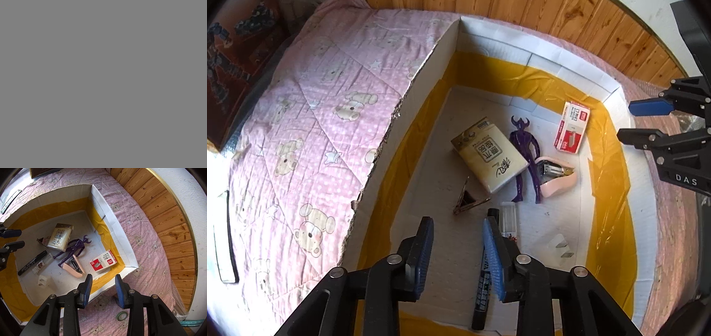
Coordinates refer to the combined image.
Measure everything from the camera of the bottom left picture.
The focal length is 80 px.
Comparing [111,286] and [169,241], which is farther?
[169,241]

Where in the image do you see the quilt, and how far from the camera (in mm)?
(142,240), 324 mm

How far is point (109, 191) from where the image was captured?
300 mm

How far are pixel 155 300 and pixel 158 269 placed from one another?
0.380 m

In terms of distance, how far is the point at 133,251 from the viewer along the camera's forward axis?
0.144m

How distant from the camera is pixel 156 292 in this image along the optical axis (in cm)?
33.1

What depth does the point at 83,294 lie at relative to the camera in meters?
0.074

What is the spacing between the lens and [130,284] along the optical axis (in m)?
0.273

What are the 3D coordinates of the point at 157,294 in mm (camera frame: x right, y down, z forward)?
(310, 224, 336)

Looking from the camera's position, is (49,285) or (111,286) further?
(49,285)

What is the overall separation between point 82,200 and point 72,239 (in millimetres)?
121

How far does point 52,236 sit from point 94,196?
14.7cm

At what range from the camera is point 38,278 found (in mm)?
169

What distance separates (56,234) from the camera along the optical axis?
18.0 centimetres

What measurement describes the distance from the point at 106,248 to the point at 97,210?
0.106 m

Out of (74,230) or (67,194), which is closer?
(67,194)

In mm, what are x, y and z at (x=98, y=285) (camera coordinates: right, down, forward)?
(-11, 64, 161)

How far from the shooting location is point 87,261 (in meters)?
0.229
